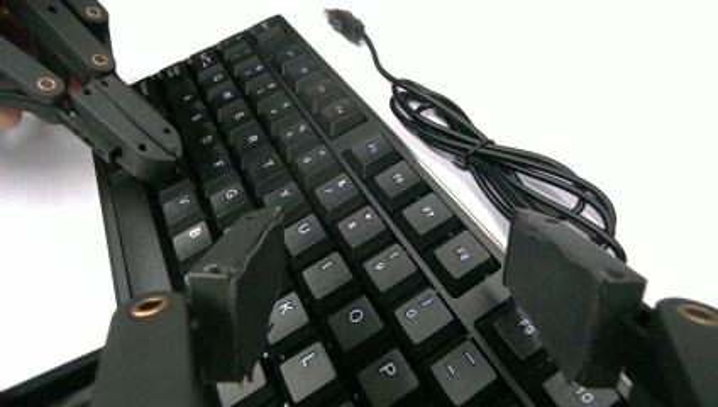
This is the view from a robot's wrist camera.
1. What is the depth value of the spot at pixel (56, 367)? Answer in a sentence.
The depth is 13.6 cm.
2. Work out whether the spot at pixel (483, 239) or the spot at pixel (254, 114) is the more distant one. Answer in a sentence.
The more distant is the spot at pixel (254, 114).
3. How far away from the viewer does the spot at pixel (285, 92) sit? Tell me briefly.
Around 18.6 cm.
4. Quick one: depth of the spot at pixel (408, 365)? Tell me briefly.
Approximately 10.7 cm.
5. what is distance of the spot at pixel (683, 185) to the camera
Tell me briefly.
About 14.7 cm from the camera.
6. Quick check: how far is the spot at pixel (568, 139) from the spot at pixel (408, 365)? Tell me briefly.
12.7 cm or so.
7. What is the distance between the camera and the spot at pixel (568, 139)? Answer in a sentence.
It's about 16.7 cm away.
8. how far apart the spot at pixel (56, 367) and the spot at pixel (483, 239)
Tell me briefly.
Around 16.2 cm, point to point.
